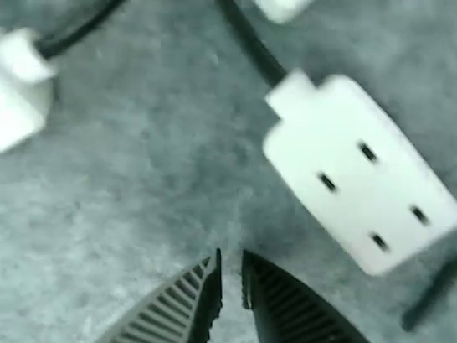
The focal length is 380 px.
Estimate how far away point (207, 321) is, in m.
0.102
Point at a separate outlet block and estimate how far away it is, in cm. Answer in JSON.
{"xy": [345, 158], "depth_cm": 9.1}
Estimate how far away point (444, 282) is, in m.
0.123
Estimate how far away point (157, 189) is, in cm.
11.8
